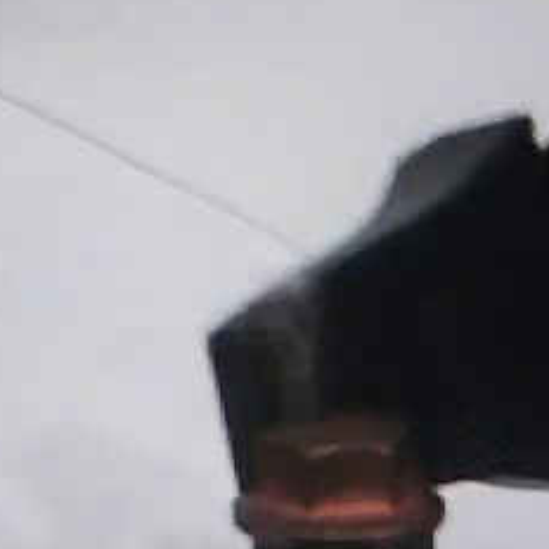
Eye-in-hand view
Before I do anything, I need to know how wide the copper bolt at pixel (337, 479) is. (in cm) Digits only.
1.6
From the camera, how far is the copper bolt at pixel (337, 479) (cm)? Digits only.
10.6
